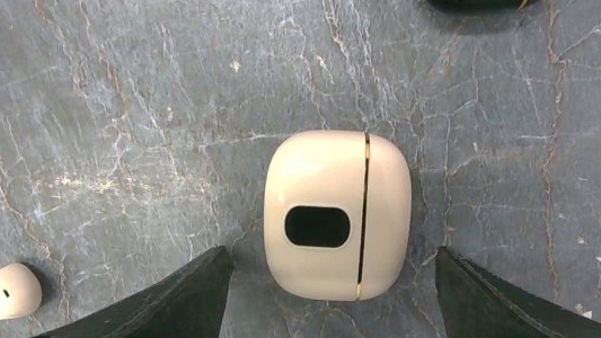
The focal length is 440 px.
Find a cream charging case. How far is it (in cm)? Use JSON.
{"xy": [337, 192], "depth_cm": 12.5}
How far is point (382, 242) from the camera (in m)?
0.13
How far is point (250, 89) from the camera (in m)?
0.14
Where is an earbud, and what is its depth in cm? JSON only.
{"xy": [12, 290], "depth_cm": 14.2}
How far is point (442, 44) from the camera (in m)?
0.14
